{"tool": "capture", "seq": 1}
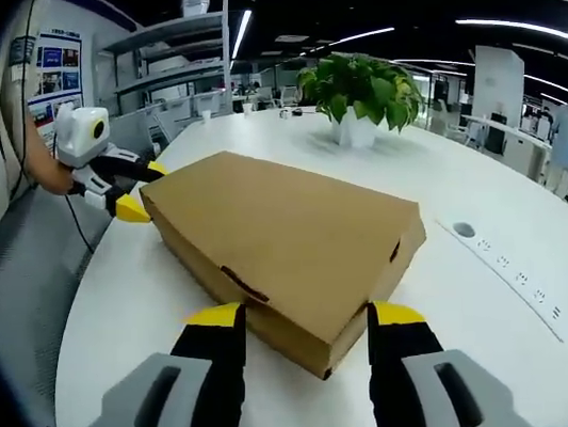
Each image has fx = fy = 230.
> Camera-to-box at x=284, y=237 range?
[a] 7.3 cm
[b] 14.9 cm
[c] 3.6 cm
b
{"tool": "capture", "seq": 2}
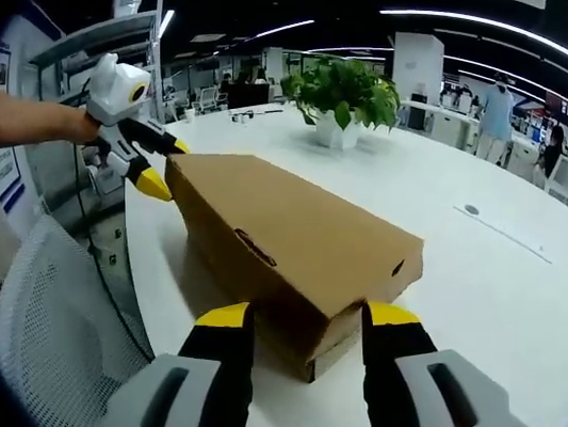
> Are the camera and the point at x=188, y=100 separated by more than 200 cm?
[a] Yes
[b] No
a
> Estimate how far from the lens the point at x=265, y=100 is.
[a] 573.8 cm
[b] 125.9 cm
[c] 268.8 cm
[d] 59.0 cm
c
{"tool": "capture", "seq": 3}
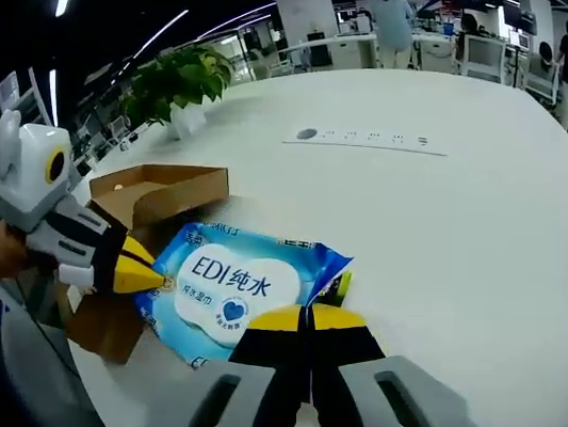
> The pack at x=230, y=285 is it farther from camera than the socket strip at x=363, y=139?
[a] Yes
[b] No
b
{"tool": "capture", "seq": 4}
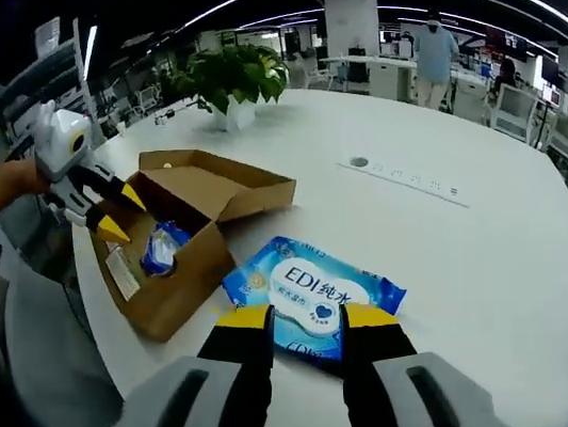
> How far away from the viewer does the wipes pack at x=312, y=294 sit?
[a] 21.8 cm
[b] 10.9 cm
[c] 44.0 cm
a
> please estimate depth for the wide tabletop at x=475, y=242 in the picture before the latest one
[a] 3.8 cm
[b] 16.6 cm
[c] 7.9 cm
b
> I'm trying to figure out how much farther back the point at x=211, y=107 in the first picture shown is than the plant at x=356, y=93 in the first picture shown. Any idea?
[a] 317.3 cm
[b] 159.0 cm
b
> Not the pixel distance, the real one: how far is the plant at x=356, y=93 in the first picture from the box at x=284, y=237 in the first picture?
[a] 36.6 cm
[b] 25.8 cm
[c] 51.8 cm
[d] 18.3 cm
c
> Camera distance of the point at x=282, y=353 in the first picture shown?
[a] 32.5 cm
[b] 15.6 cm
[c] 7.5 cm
b
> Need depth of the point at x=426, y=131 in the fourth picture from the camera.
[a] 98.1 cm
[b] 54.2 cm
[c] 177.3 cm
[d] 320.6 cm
b
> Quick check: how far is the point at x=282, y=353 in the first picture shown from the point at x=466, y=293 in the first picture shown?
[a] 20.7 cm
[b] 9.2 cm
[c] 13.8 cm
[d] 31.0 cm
a
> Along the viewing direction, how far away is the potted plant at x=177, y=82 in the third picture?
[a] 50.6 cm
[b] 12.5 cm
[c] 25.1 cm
a
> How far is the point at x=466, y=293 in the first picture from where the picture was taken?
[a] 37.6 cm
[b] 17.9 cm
b
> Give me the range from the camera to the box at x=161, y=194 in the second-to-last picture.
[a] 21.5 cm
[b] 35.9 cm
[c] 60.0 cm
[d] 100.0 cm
a
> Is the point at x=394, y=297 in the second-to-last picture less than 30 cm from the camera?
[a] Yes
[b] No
a
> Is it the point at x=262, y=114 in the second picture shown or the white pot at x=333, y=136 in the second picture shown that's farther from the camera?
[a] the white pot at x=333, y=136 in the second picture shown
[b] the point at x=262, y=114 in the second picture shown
b
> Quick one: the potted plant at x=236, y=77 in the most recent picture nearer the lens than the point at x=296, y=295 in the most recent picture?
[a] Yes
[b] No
b
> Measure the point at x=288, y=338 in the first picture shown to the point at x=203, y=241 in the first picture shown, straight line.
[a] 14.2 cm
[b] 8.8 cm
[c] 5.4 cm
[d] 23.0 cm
b
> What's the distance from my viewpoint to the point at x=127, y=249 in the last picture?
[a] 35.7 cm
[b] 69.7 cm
a
